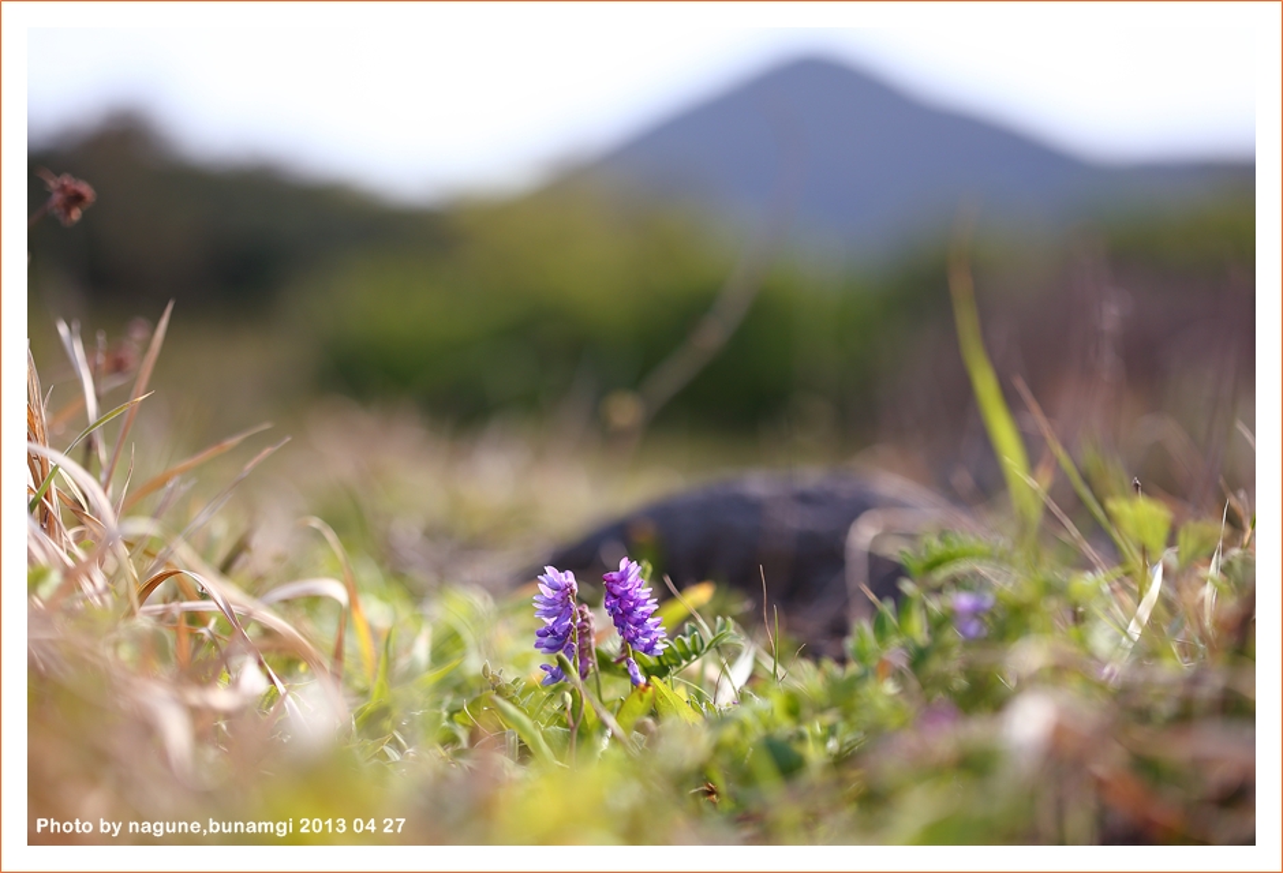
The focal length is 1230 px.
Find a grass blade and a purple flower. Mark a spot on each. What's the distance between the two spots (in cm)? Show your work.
Grass blade: at (992, 394), depth ~ 57.5 cm
Purple flower: at (633, 615), depth ~ 43.2 cm
Offset in the image plane ~ 18.6 cm
Depth offset = 57.5 - 43.2 = 14.3 cm
Distance = sqrt(offset in the image plane**2 + depth offset**2) = sqrt(18.6**2 + 14.3**2) = 23.5 cm
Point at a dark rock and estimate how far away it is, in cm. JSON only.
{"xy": [770, 543], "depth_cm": 75.4}
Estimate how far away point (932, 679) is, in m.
0.40
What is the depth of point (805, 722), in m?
0.41
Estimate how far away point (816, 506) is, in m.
0.77
